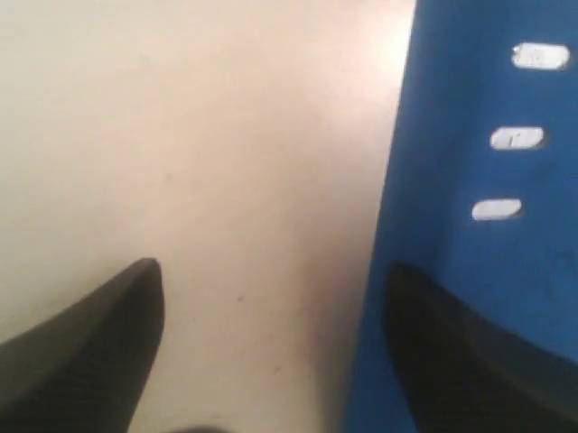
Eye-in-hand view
Guess how far the surface at [13, 142] is from the lens. (in metres) Roughly is fine.
=> Roughly 0.12 m.
What's the distance between the surface at [234, 400] and the surface at [310, 185] (metres)? Roughly is fine.
=> Roughly 0.08 m.
How far is it from the surface at [13, 142] over to the surface at [316, 48] (metres)? Roughly is fine.
=> Roughly 0.12 m.
The surface at [178, 382] to the surface at [164, 70], how far (metres)? Roughly is fine.
=> Roughly 0.10 m.
I'd like the distance from the camera to the surface at [164, 70]. (in metres) Roughly is fine.
=> Roughly 0.15 m.
closer to camera: the surface at [178, 382] or the surface at [32, 387]?
=> The surface at [32, 387].
